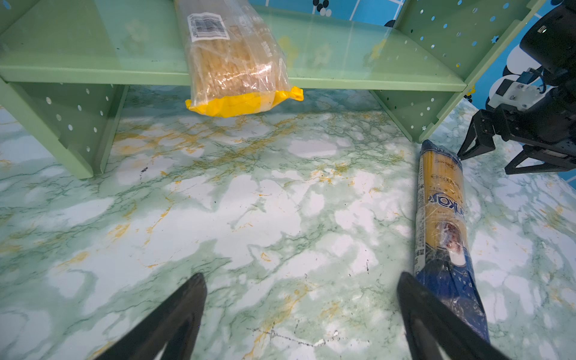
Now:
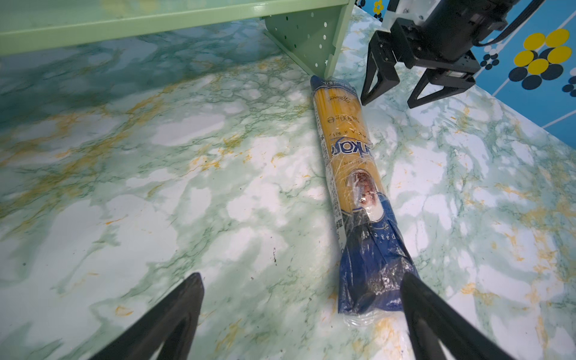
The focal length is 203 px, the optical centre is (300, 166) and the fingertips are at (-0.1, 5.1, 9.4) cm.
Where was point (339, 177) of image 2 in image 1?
[430, 219]
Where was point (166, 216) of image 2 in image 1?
[294, 204]
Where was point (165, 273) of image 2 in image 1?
[291, 244]
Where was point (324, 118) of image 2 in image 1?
[428, 173]
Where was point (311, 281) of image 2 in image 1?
[395, 299]
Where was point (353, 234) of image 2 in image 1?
[433, 263]
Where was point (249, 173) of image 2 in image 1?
[352, 195]
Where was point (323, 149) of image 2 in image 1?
[419, 195]
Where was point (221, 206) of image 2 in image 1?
[330, 212]
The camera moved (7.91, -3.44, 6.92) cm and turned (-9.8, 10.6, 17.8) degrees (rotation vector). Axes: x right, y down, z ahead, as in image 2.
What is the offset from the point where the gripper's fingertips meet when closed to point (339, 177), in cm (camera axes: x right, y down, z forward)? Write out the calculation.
Match in image 1: (430, 219)
Lens distortion: small
Corrected for the turn = (430, 219) rotated by (9.8, -10.6, -17.8) degrees = (385, 148)
Parallax in x = 385 - 339 = 46 px
Pixels from centre = 385 - 300 = 85 px
Depth = (focal length · move right - pixels from centre · move ahead) / parallax = (203 · 7.91 - 85 · 6.92) / 46 = (1605.73 - 588.2) / 46 = 1017.53 / 46 = 22.1 cm
Right of the camera = (x - centre x) · depth / focal length = (339 - 300) · 22.1 / 203 = 4.2 cm
Down from the camera = (y - centre y) · depth / focal length = (177 - 166) · 22.1 / 203 = 1.2 cm
From the fingertips = (right, down, depth) - fingertips = (4.2, 1.2, 22.1) - (-0.1, 5.1, 9.4) = (4.3, -3.9, 12.7) cm
Would closing now pinch that exact spot? no
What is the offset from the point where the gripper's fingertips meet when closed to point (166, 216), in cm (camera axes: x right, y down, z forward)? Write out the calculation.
Match in image 1: (294, 204)
Lens distortion: small
Corrected for the turn = (294, 204) rotated by (9.8, -10.6, -17.8) degrees = (263, 175)
Parallax in x = 263 - 166 = 97 px
Pixels from centre = 263 - 300 = -37 px
Depth = (focal length · move right - pixels from centre · move ahead) / parallax = (203 · 7.91 - (-37) · 6.92) / 97 = (1605.73 - (-256.04)) / 97 = 1861.77 / 97 = 19.2 cm
Right of the camera ≈ -12.8 cm
Down from the camera ≈ 4.4 cm
From the fingertips = (right, down, depth) - fingertips = (-12.8, 4.4, 19.2) - (-0.1, 5.1, 9.4) = (-12.7, -0.7, 9.8) cm
Would closing now pinch that exact spot? no
